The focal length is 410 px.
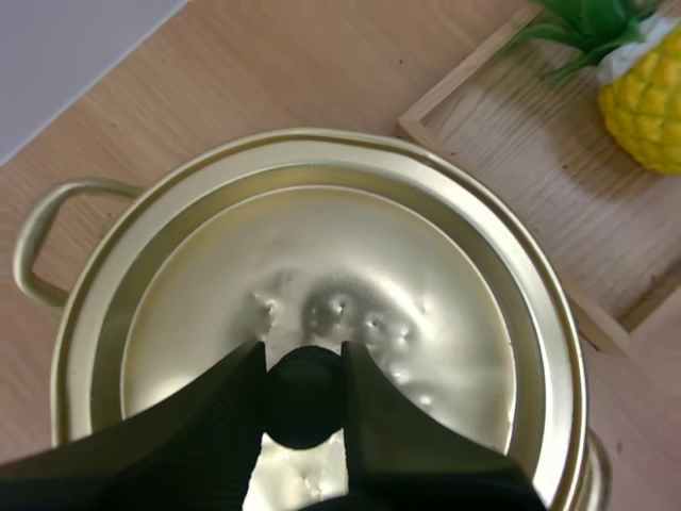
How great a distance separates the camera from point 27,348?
0.753ft

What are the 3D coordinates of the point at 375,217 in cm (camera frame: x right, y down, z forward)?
(1.0, -1.3, 14.8)

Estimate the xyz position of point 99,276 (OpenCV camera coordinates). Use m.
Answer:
(-0.093, 0.009, 0.153)

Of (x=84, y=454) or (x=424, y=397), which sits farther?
(x=424, y=397)

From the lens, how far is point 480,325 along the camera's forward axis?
0.143 meters

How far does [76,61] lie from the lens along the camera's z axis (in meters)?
0.244

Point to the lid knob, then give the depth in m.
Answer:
[306,399], 0.115 m

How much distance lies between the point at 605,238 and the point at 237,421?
8.05 inches

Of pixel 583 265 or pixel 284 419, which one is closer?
pixel 284 419

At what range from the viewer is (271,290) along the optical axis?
0.147 m

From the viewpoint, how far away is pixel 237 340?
0.481 feet

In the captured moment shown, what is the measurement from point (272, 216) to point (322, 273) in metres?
0.027

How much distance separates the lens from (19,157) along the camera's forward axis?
241 millimetres

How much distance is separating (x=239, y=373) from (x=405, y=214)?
7.9 centimetres

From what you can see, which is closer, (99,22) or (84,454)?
(84,454)

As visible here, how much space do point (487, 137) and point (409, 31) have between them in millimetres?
80

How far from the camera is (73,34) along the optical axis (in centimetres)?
24.7

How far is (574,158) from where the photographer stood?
219 mm
